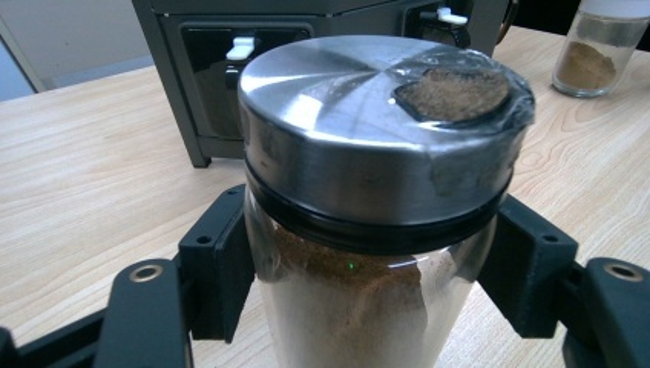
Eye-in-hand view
How far does the camera sit from the spot at x=201, y=109? Reply in plain English.
=> The spot at x=201, y=109 has a depth from the camera of 0.233 m.
At what distance from the camera does the jar seen at x=376, y=223 appear? Reply in plain English.
=> From the viewpoint of this photo, the jar seen at x=376, y=223 is 0.055 m away.
Need depth of the spot at x=301, y=335 from the camera. Reply in plain English.
=> The image puts the spot at x=301, y=335 at a depth of 0.078 m.
Looking at this photo, what's the depth of the spot at x=36, y=42? Reply in plain English.
=> Looking through the camera, the spot at x=36, y=42 is about 1.202 m away.
quick q: the spot at x=531, y=66 under 0.3 m from the cam? Reply YES or NO.
=> NO
Please compute the straight-line distance between the spot at x=36, y=42 and the jar seen at x=376, y=223. Reply in plain English.
=> The distance of the spot at x=36, y=42 from the jar seen at x=376, y=223 is about 1.647 m.
